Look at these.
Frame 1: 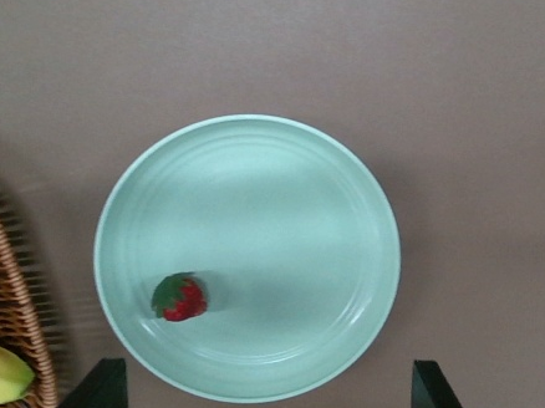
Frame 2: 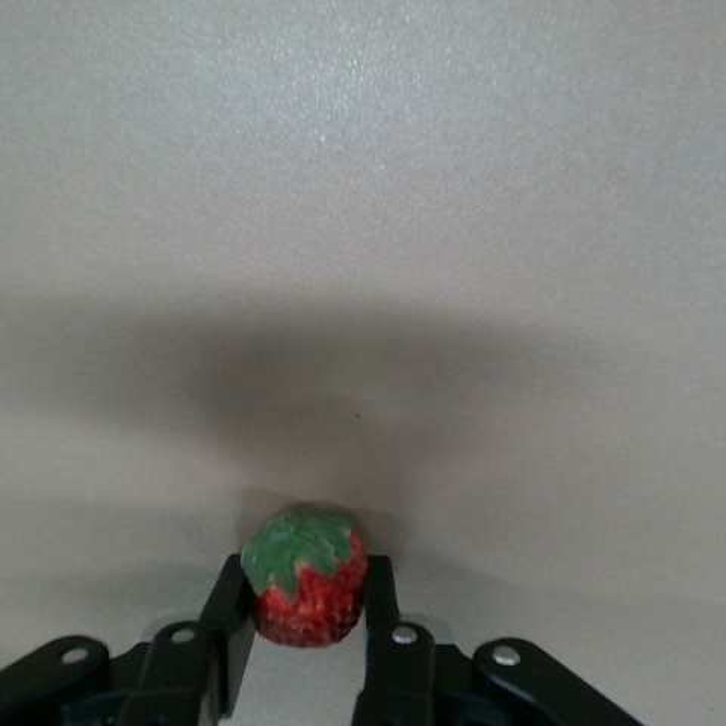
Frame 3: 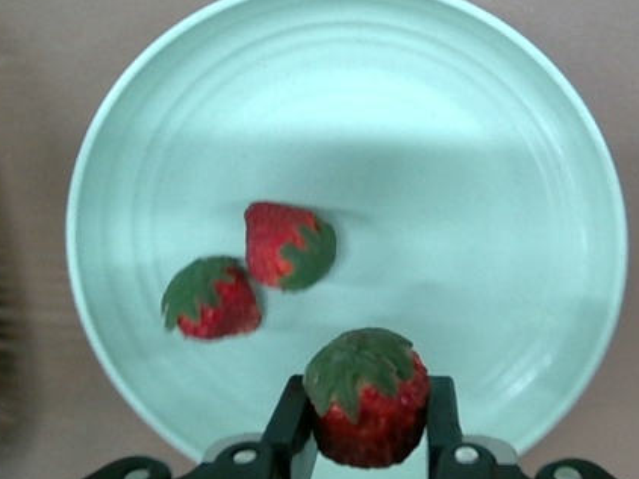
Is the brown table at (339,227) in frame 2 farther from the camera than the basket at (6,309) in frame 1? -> no
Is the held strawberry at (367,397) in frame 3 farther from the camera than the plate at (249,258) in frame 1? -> no
